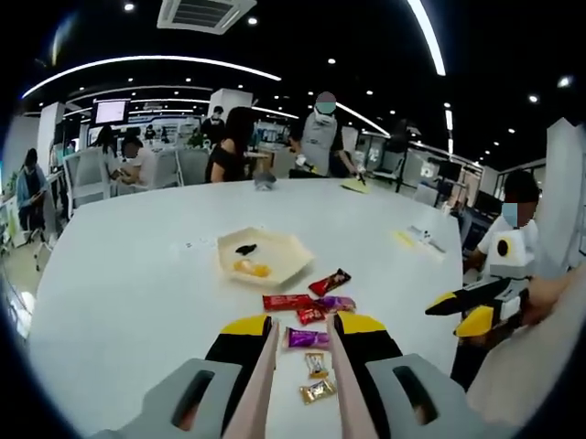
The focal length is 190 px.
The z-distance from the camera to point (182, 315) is 10 inches.
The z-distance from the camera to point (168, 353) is 7 inches.
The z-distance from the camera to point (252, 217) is 25 inches.
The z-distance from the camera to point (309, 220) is 27 inches.
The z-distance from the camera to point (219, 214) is 24 inches.
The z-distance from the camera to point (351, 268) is 18 inches.
